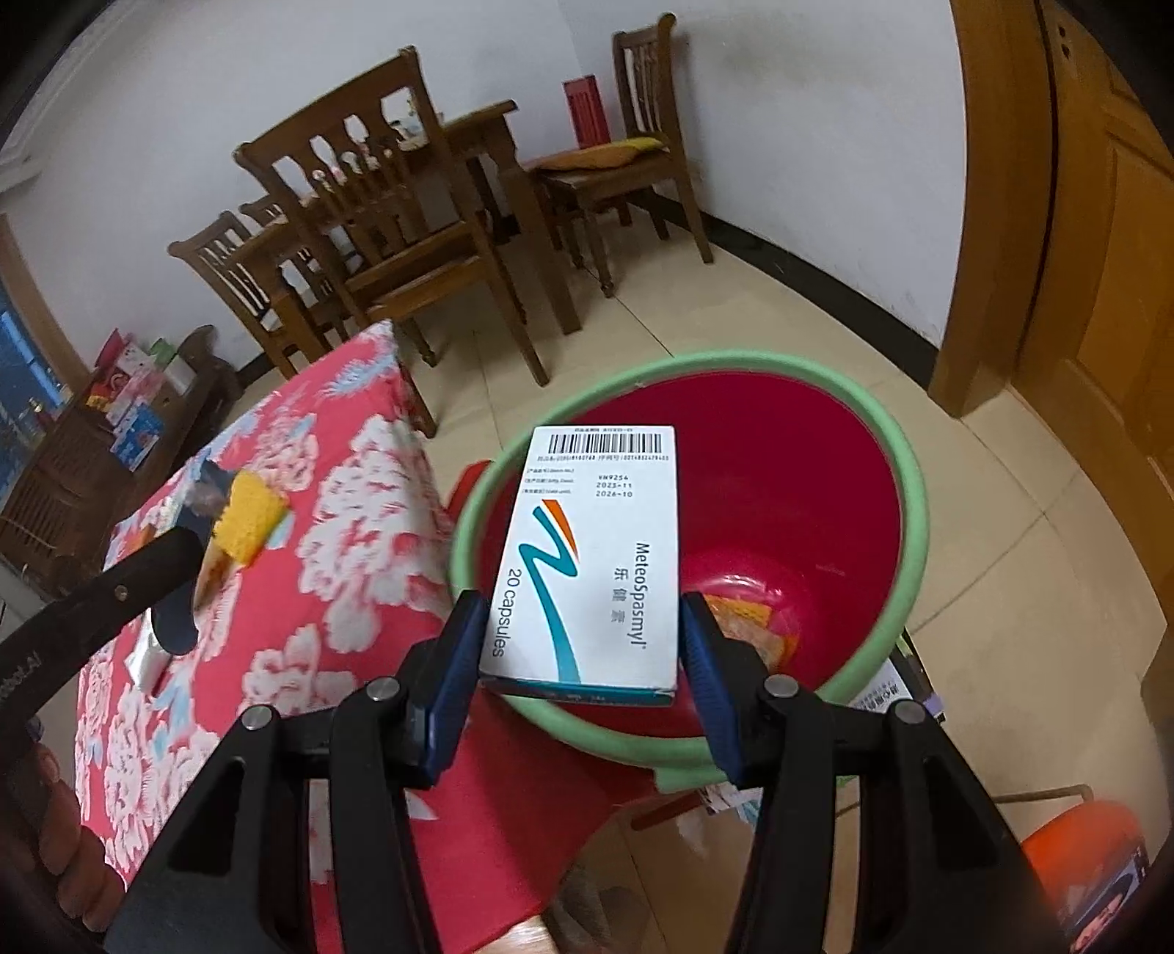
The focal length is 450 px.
Depth-wise, the medicine box or the red bin: which comes first?
Answer:
medicine box
Let's figure out how wide the medicine box is. (in meters)
Answer:
0.05
Now find how far the red bin at [828, 515] is from the medicine box at [594, 558]. (in meters)
Answer:
0.24
